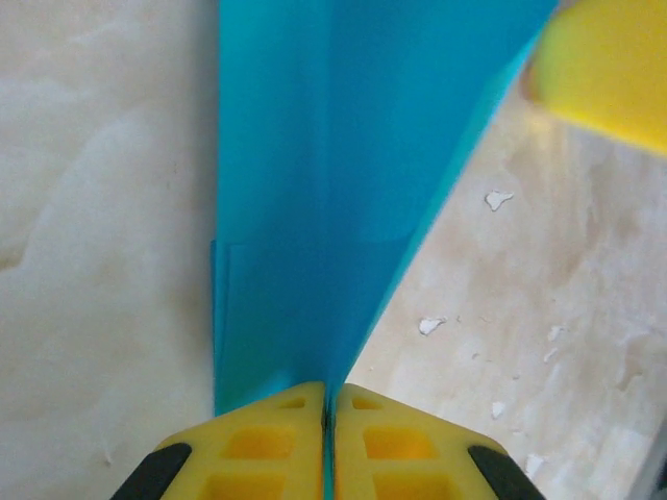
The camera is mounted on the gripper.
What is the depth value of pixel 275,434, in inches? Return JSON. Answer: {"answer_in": 2.8}
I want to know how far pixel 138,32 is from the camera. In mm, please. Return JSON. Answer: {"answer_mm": 75}
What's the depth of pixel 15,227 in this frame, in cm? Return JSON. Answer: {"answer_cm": 6.7}
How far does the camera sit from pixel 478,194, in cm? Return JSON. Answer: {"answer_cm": 13.8}
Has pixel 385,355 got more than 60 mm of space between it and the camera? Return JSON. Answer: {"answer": true}
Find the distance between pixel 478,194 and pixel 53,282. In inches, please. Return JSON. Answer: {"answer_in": 4.8}
